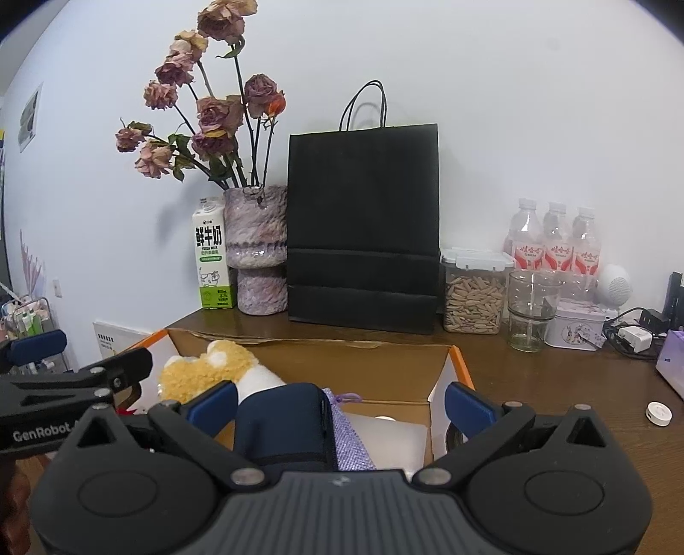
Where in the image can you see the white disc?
[659,413]

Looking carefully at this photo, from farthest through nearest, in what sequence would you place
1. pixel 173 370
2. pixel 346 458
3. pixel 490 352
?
pixel 490 352, pixel 173 370, pixel 346 458

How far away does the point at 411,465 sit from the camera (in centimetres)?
19.6

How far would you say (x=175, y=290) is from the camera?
80.6cm

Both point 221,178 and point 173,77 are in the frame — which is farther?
point 221,178

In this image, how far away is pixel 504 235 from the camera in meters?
0.524

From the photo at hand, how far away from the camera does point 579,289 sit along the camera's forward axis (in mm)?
453

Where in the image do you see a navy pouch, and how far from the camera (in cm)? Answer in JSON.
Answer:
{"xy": [286, 423], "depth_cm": 19.3}

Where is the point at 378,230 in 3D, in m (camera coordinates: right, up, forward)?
(0.056, 0.120, 0.482)

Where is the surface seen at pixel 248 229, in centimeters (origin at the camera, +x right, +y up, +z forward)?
(-16.6, 13.9, 53.3)

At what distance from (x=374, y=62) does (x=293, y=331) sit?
53.7 cm

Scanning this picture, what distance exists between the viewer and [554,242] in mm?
461

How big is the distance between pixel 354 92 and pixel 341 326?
44.9 centimetres

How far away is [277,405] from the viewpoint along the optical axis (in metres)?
0.208

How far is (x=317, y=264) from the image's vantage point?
529 mm

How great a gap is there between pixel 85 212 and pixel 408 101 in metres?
1.144

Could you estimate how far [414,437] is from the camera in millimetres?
220

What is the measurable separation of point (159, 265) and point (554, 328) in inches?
37.40
